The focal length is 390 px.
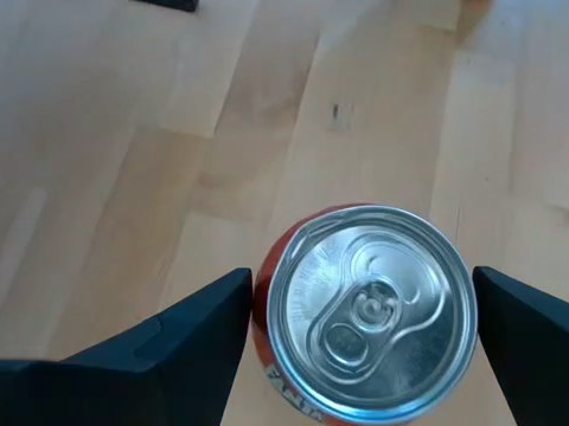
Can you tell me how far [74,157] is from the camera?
243 millimetres

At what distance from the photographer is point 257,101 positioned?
0.821 ft

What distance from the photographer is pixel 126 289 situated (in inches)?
8.69

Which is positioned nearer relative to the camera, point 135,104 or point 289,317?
point 289,317

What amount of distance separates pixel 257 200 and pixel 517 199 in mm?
162

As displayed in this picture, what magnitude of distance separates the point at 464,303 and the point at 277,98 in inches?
7.51

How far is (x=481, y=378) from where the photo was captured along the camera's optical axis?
20.1 centimetres

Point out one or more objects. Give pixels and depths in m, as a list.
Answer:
- red can (368, 310): 0.094 m

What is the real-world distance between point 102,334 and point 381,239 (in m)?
0.178

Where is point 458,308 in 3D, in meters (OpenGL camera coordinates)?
(0.044, -0.024, -0.093)

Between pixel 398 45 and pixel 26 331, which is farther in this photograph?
pixel 398 45

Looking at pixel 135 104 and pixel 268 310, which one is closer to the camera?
pixel 268 310

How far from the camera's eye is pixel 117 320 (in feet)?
0.710

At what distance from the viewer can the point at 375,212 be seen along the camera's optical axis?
0.101 m

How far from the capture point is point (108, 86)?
0.256 m

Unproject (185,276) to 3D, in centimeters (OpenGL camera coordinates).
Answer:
(-5.5, -3.6, -22.2)

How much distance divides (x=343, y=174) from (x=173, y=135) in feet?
0.354

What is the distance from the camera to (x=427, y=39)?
0.853 ft
